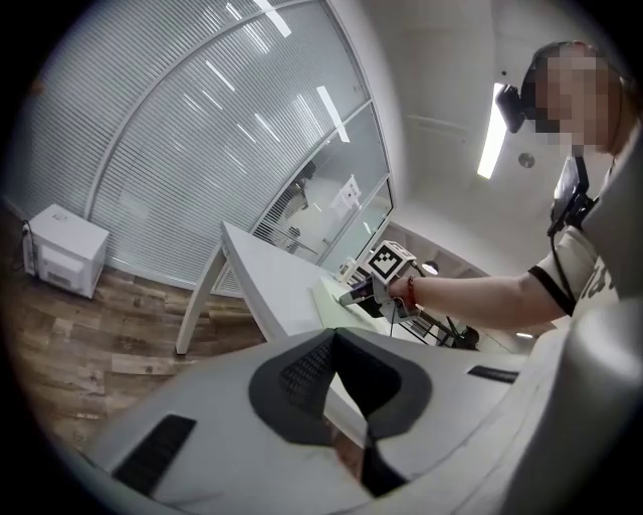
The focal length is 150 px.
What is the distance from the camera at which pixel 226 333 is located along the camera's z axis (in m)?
0.918

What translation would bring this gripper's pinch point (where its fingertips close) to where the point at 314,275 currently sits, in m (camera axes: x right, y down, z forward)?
(-0.062, 0.033, 0.647)

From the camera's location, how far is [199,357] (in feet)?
2.036

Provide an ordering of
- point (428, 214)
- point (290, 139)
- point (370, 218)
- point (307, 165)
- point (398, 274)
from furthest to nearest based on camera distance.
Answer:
point (428, 214) → point (370, 218) → point (307, 165) → point (290, 139) → point (398, 274)

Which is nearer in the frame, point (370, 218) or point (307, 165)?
point (307, 165)

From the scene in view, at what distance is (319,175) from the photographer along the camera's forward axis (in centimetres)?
124.4

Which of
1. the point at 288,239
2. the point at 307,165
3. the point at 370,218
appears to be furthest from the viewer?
the point at 370,218

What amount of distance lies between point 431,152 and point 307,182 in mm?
2502

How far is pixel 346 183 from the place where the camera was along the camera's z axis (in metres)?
1.506

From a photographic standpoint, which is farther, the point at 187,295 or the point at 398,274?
the point at 187,295

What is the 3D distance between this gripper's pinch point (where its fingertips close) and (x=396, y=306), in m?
0.225

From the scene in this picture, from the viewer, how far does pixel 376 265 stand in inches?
11.83

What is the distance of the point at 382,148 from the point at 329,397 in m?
2.158

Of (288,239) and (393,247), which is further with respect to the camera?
(288,239)

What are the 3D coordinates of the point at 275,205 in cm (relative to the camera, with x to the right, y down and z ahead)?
(-39.9, -41.9, 114.3)

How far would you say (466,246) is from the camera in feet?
7.083

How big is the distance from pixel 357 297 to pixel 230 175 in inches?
39.91

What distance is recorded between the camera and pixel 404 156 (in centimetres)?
191.3

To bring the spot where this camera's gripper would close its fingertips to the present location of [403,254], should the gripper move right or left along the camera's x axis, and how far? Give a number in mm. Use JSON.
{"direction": "right", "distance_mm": 140}

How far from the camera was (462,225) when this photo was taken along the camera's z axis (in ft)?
7.363

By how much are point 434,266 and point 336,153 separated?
3.809 metres

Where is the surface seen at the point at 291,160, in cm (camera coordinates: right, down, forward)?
(-25.3, -72.8, 100.3)

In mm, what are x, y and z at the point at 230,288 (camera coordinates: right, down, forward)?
(-881, 279, 1257)

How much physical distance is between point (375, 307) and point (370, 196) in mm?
1896

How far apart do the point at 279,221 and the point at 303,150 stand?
61.1 centimetres

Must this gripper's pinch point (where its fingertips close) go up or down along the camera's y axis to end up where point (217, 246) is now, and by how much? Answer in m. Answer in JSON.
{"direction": "up", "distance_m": 0.095}

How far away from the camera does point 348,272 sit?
1.040 m
